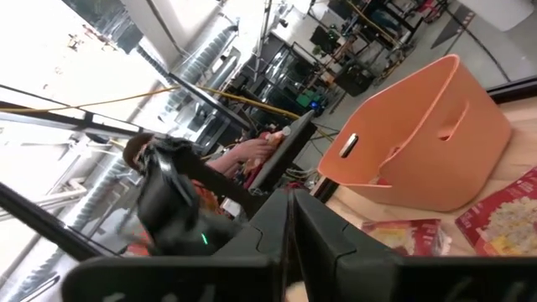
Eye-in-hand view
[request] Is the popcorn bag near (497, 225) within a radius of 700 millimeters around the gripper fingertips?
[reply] Yes.
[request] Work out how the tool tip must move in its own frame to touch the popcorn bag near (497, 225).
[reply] 225 millimeters right; 109 millimeters down; 135 millimeters forward.
